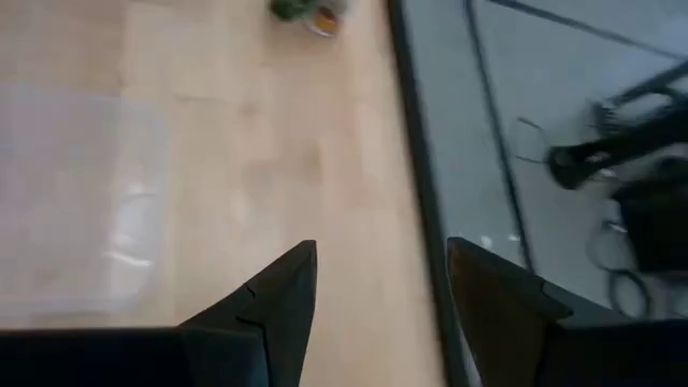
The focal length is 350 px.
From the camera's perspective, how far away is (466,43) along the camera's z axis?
186.5 cm

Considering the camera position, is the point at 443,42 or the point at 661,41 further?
the point at 661,41

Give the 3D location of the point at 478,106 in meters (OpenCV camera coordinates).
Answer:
(0.668, -0.432, 1.757)

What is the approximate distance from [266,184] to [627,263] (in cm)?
220.8

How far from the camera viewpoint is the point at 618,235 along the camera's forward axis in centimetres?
188.3

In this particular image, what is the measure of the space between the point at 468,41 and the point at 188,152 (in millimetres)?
1914

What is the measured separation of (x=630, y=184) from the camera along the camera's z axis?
6.419ft

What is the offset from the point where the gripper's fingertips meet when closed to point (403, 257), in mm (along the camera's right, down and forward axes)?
(52, 52, 273)

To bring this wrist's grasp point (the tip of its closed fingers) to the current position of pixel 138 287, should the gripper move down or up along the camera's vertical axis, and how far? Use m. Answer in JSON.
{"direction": "down", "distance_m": 0.058}

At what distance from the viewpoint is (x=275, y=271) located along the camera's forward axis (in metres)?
0.082

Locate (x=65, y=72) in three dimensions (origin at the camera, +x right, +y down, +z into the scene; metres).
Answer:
(-0.245, -0.105, 0.303)

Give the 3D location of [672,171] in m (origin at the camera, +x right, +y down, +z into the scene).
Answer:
(1.758, -0.116, 1.871)

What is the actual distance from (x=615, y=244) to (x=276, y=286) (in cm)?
231.4

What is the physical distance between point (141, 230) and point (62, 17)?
20.9 cm

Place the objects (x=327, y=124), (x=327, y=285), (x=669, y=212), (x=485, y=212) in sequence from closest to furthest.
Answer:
(x=327, y=285) < (x=327, y=124) < (x=485, y=212) < (x=669, y=212)

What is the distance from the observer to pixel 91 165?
292mm

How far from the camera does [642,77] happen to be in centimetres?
248.0

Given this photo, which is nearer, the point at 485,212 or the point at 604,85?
the point at 485,212

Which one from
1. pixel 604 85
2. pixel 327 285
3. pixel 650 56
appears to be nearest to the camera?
pixel 327 285

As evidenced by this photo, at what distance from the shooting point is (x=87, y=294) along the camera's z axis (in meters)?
0.267

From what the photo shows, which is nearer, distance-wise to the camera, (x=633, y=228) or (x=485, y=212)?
(x=485, y=212)

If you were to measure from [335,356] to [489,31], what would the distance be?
2.126 meters

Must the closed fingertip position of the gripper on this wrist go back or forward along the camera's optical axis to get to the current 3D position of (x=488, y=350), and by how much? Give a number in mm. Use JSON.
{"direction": "back", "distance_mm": 30}

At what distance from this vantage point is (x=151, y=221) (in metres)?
0.298

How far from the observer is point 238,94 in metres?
0.361

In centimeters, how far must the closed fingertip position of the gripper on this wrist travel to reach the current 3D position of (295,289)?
4.0

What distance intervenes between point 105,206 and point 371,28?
0.366 meters
